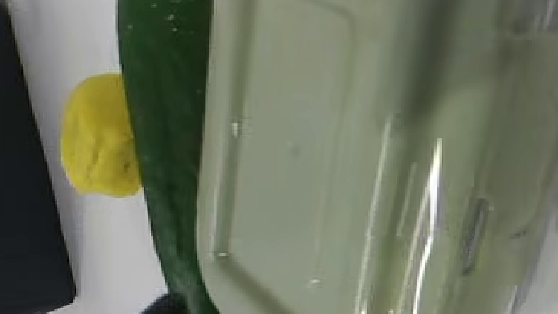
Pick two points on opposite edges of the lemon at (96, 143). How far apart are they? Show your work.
Actual size ≈ 5.6 cm
Edge pixels: (85, 79), (105, 195)
Size in the image = sqrt((105 - 85)^2 + (195 - 79)^2) = 118 px
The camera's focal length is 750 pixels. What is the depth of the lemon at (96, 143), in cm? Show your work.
Depth = focal length * actual size / size in the image = 750 * 5.6 / 118 = 35.6 cm
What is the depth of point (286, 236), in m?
0.187
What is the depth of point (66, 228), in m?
0.498
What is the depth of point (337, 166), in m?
0.166
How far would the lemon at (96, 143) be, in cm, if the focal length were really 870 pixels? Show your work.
Depth = focal length * actual size / size in the image = 870 * 5.6 / 118 = 41.3 cm
